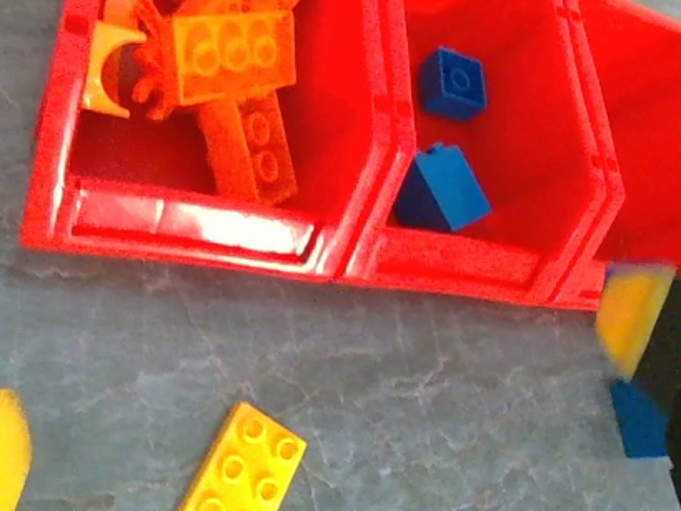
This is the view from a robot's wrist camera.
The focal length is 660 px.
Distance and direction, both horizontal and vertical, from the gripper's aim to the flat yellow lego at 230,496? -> Left by 4.1 centimeters and down by 13.7 centimeters
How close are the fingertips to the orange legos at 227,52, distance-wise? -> 19.2 centimeters
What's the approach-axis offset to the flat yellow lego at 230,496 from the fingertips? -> 9.4 centimeters
